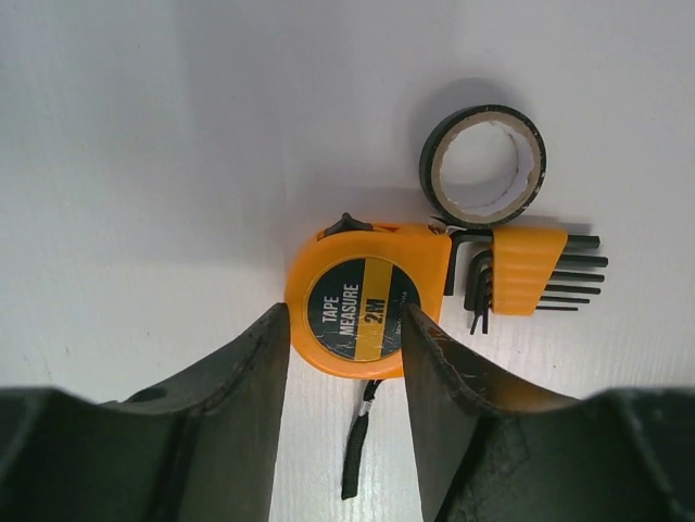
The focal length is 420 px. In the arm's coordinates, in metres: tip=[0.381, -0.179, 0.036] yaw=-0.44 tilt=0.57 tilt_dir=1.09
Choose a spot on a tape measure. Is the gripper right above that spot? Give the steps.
Tape measure: pixel (358, 271)
Going straight down, the gripper lands at: (344, 314)
Error right in the image ≈ 0.005 m
Error up in the image ≈ 0.017 m
Image right, in the arm's axes = (cos(yaw), sin(yaw)) = (cos(-0.44), sin(-0.44)) = (0.905, -0.426)
Image up, in the arm's axes = (-sin(yaw), cos(yaw)) = (0.426, 0.905)
Move = error right × image right + error up × image up = 0.005 × (0.905, -0.426) + 0.017 × (0.426, 0.905) = (0.012, 0.013) m
New position = tip + move = (0.381, -0.179) + (0.012, 0.013) = (0.393, -0.166) m
Distance to move = √(0.012² + 0.013²) = 0.018 m
Lined up (within 0.02 m)? 0.018 < 0.02, so yes
